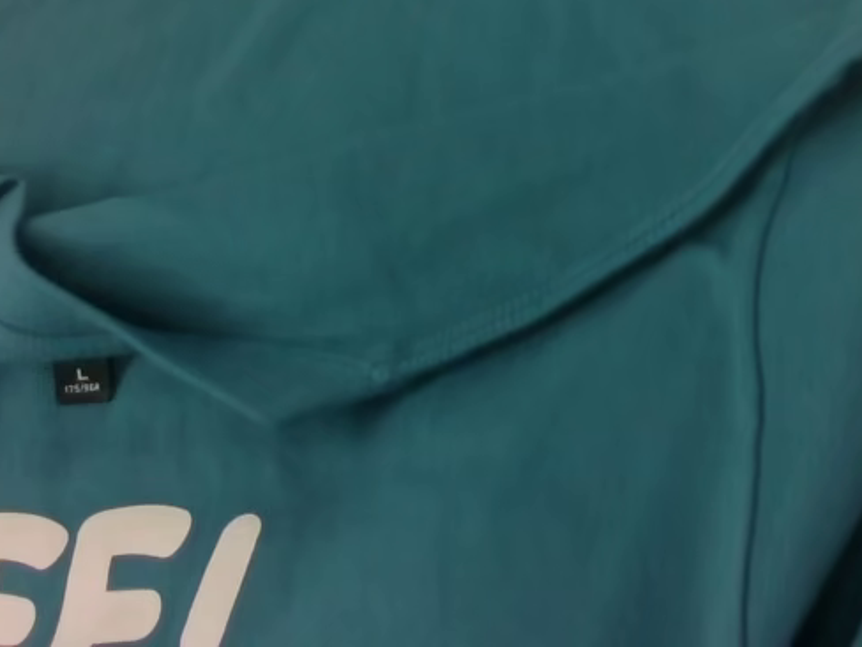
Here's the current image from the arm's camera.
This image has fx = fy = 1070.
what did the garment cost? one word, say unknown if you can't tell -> Unknown
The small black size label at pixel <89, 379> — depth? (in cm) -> 30.8 centimeters.
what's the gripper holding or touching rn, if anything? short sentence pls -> No gripper is visible in the photo, so I can't see it holding or touching anything.
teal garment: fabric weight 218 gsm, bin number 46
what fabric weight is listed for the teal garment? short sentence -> The listed fabric weight is 218 gsm.
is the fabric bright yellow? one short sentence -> No, the fabric is teal.
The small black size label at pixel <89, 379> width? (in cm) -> 1.3 centimeters.
